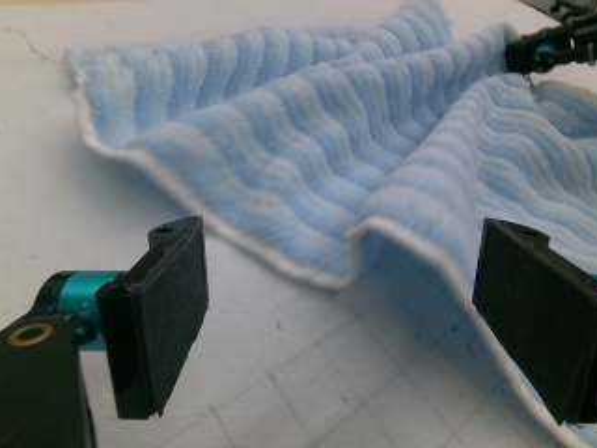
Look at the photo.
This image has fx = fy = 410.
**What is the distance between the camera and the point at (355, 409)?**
approximately 5.0 in

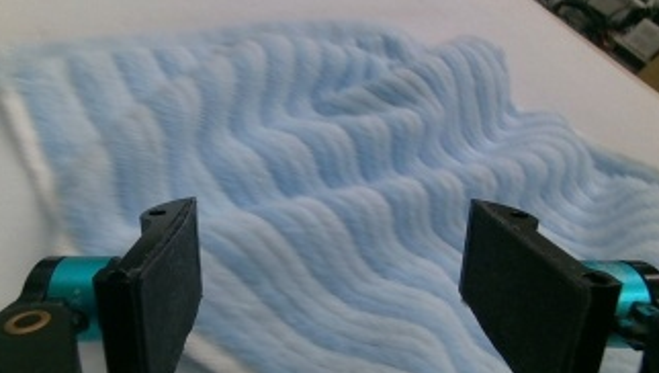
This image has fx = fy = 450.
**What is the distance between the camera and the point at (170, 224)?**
approximately 3.3 in

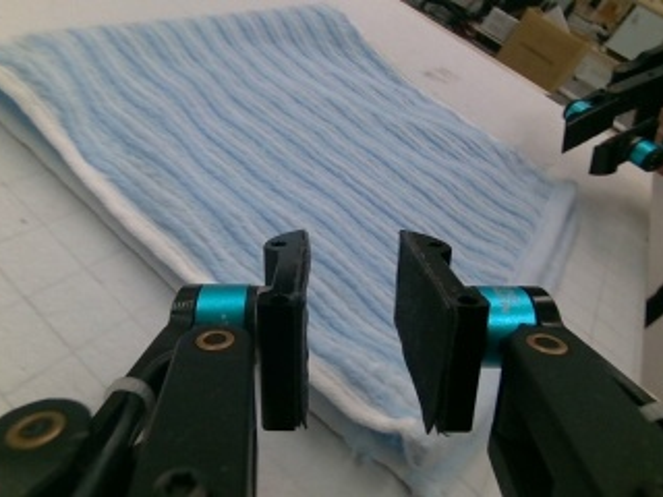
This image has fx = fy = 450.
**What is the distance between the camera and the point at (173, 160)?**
approximately 7.8 in

